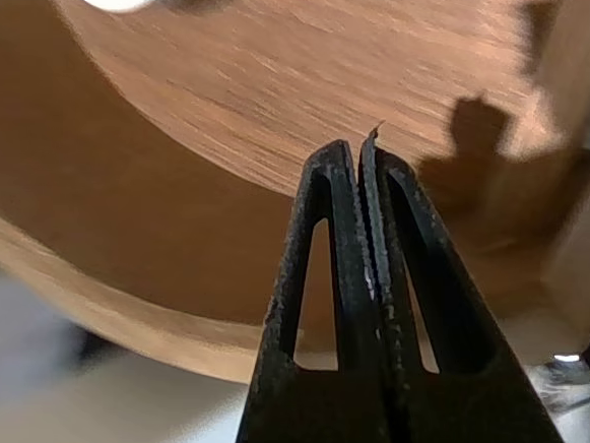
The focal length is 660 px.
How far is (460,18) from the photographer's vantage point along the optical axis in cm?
23.1

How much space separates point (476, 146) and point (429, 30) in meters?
0.046

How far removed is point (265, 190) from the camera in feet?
0.963

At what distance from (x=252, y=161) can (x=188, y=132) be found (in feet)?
0.123

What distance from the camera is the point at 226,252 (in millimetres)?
248

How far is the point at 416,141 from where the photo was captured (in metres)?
0.252

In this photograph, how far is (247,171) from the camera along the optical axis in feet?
0.974

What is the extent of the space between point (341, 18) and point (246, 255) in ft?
0.326

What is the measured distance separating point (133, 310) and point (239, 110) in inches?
4.54

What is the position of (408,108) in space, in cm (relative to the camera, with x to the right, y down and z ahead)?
(4.4, -4.3, 25.1)

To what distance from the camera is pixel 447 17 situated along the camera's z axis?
23.3cm

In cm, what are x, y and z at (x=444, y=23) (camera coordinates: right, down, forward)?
(5.4, -7.2, 23.5)

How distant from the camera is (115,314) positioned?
0.210 metres

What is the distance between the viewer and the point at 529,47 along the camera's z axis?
222mm

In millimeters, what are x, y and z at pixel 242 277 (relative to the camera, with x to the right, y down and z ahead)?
(-18, 19, 230)

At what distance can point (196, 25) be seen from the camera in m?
0.290

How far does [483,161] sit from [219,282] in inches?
4.12

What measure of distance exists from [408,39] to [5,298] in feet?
0.615
